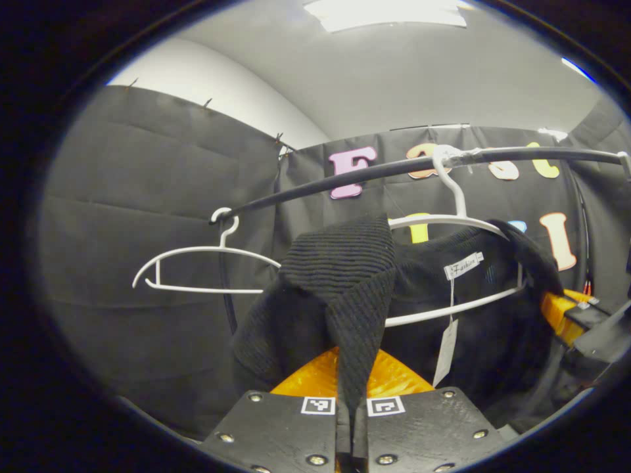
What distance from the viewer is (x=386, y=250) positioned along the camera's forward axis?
0.108 metres

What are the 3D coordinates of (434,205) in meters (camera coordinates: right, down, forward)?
(0.545, -0.166, 0.849)

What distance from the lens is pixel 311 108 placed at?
7.814 ft

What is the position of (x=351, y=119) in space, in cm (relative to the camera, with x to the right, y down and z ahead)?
(42.8, -185.6, 247.4)

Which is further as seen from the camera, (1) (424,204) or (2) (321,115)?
(2) (321,115)

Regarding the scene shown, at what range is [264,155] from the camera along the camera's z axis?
4.361ft

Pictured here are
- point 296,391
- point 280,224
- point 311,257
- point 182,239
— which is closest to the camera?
point 296,391

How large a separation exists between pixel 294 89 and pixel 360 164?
1951 millimetres

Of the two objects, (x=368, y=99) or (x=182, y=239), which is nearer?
(x=182, y=239)

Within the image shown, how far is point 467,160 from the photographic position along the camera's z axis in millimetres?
171

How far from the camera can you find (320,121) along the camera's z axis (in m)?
2.626

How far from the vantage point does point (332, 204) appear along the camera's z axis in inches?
45.37

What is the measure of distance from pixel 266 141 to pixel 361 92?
1.567 m

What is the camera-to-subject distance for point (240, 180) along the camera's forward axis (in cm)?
112.2

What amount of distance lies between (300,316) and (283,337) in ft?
0.079

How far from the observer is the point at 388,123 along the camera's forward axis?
2.384 m

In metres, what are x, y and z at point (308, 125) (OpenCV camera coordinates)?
(-0.153, -1.719, 2.526)

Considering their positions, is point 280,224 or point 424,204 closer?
point 424,204

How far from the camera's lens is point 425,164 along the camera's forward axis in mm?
199

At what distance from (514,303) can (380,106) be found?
2833 mm

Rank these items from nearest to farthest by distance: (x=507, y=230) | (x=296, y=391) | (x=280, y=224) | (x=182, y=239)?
(x=296, y=391), (x=507, y=230), (x=182, y=239), (x=280, y=224)

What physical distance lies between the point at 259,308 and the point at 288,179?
1368 millimetres

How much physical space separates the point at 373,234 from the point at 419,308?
113 millimetres
